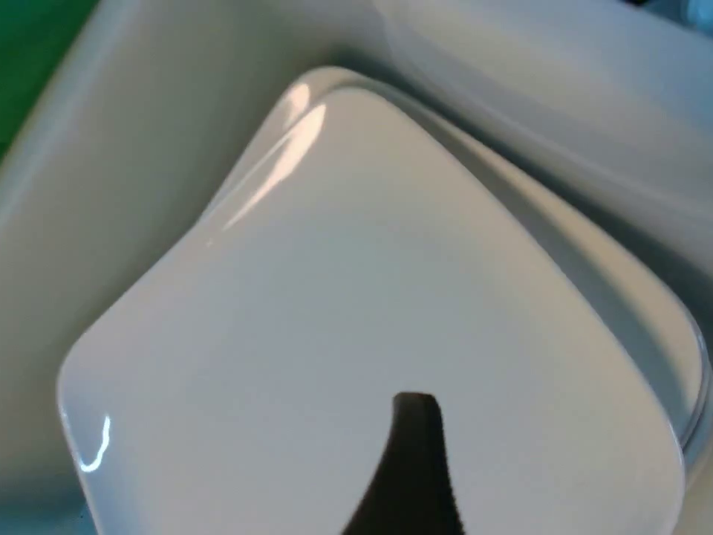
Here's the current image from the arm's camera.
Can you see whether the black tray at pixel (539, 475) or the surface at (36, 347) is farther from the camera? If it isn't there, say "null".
null
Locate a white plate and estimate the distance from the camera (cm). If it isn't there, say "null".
(311, 296), 29.7 centimetres
